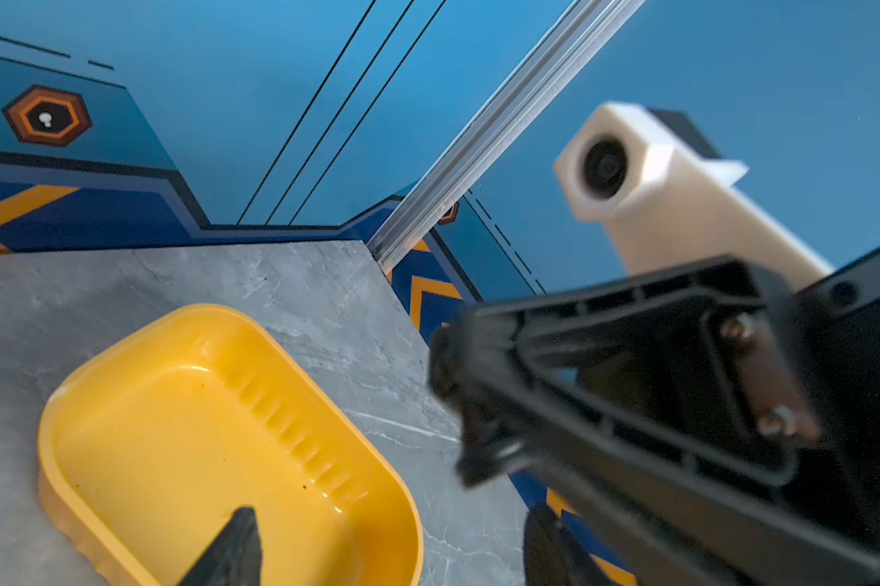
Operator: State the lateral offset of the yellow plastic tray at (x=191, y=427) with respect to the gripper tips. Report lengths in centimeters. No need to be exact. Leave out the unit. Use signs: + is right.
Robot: -15
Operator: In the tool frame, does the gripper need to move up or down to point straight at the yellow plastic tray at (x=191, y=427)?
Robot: down
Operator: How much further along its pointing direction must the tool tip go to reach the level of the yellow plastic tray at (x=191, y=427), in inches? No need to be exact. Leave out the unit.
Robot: 8
